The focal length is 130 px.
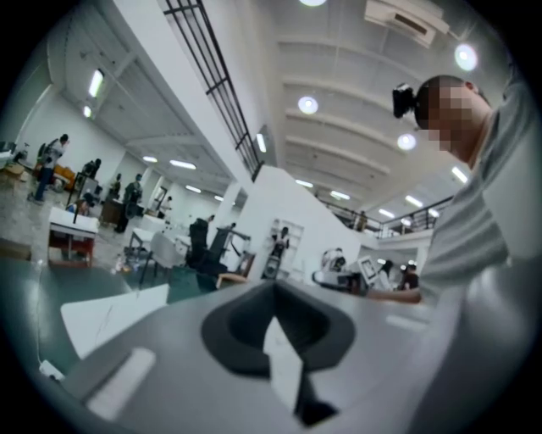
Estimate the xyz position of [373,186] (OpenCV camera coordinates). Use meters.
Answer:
(5.930, -1.808, 6.247)

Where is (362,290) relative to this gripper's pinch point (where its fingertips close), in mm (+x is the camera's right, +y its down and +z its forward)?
(199, 115, 127)

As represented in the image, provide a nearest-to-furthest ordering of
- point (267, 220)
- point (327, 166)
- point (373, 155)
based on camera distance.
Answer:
point (267, 220), point (373, 155), point (327, 166)

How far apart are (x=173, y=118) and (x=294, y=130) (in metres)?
5.15

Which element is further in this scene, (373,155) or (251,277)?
(373,155)

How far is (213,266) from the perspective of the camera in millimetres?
1844

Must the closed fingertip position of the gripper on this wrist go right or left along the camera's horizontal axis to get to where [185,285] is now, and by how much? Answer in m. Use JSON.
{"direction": "left", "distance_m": 0.407}

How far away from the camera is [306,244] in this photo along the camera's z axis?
11.804ft

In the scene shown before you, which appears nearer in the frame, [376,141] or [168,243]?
[168,243]

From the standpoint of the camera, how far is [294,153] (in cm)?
653.3

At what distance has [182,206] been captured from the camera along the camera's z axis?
236.90 inches

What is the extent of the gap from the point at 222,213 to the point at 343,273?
3.26 meters

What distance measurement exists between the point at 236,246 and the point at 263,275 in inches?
39.74

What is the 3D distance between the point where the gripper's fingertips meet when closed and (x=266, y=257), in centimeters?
347.1

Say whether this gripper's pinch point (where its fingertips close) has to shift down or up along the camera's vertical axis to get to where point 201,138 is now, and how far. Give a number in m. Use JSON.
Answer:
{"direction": "up", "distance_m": 1.438}

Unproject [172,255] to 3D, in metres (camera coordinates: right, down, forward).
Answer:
(-1.118, 0.423, 1.185)

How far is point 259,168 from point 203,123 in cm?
291.7

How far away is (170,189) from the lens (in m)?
6.02

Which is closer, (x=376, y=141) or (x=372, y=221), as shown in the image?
(x=376, y=141)

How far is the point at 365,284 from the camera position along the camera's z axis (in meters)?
0.24

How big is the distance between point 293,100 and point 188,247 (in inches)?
234.52

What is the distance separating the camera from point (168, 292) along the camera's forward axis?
396mm

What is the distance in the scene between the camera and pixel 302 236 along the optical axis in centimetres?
366.3

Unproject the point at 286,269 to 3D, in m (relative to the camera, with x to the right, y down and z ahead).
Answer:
(0.380, 1.385, 3.293)

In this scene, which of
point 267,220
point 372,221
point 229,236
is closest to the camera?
point 229,236

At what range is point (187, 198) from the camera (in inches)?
242.70

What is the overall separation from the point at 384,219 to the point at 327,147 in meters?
6.96
